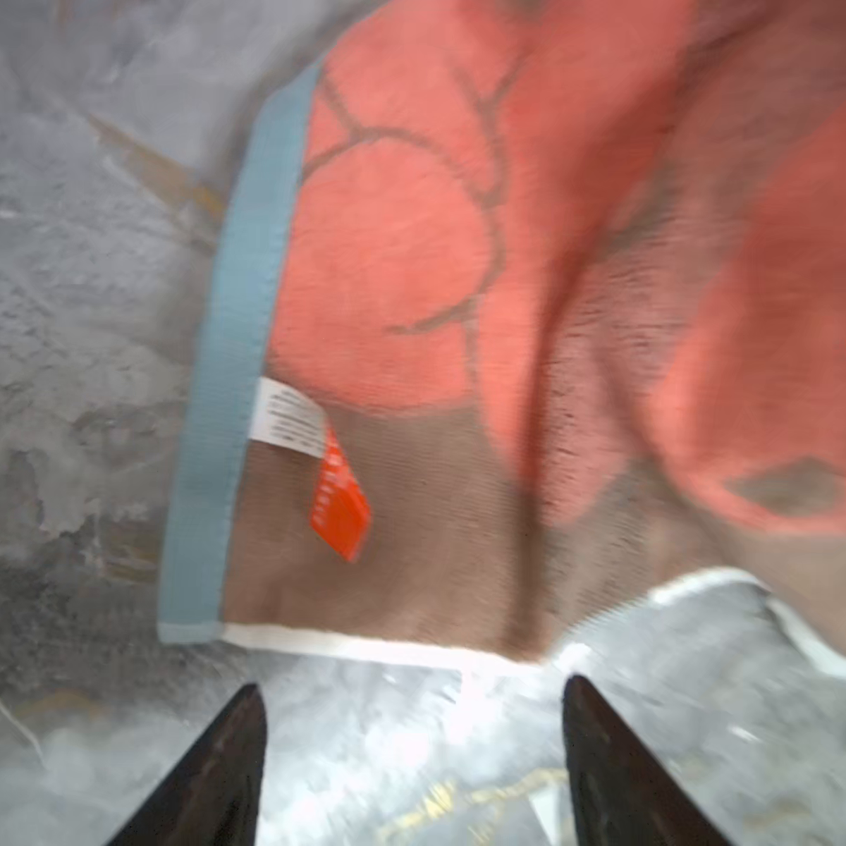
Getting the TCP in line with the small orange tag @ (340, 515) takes 0.7 inches to the left and 0.5 inches up.
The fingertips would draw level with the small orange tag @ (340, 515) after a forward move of 1.7 inches.
